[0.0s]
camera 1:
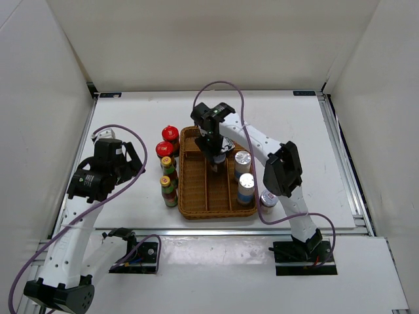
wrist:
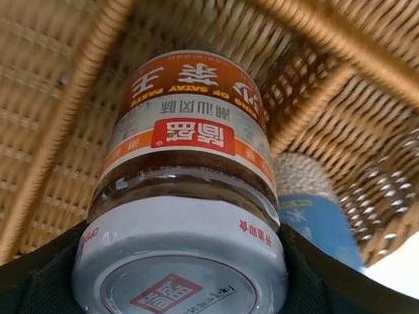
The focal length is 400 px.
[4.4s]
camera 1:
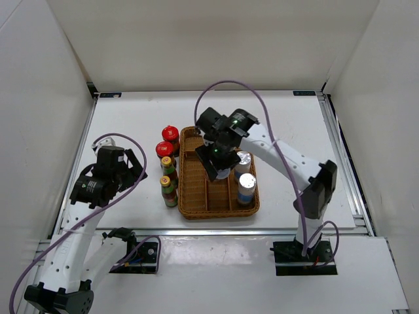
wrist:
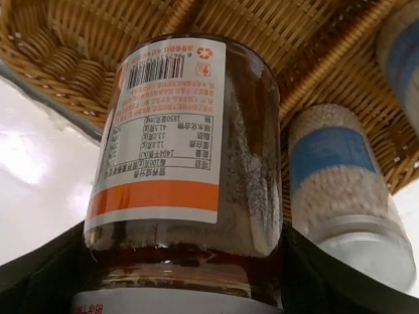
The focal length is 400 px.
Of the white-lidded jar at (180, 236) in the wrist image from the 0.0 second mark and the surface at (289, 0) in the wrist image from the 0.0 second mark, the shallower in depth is the white-lidded jar at (180, 236) in the wrist image from the 0.0 second mark.
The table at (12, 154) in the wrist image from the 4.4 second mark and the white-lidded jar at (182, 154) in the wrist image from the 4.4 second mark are 34.1 cm apart.
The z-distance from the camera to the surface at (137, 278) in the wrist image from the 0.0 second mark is 10.3 cm.
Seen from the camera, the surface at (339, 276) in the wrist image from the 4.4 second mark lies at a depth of 8.8 cm.
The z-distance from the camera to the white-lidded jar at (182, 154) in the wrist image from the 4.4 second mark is 10.2 cm.
